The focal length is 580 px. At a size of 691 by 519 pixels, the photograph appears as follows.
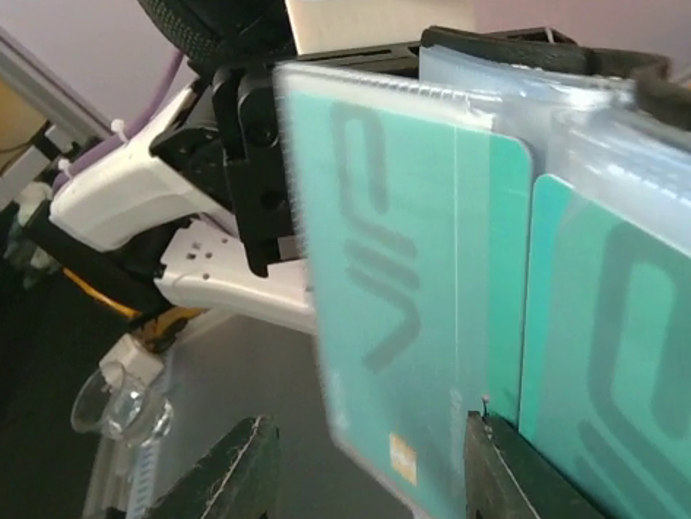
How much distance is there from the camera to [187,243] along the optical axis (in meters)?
0.464

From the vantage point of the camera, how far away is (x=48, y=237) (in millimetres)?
419

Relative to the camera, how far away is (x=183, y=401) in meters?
0.761

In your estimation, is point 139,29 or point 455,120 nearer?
point 455,120

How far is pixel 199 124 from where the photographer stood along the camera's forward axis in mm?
259

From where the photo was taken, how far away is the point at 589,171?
0.063m

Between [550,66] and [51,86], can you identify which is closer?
[550,66]

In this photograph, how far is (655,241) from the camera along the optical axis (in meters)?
0.057

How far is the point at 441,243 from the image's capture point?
0.088 m

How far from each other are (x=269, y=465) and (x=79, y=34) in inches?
23.77

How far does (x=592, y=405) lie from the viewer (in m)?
0.069

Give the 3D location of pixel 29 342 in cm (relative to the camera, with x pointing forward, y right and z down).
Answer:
(326.3, -175.5, 46.2)

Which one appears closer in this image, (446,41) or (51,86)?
(446,41)

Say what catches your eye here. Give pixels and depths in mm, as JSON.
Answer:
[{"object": "teal credit card", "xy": [395, 291], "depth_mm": 104}]

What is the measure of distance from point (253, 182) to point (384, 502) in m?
0.436

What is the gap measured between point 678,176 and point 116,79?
0.649 m

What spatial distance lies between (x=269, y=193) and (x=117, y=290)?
0.346 metres

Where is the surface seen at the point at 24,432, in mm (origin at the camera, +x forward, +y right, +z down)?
(2716, -1483, 795)
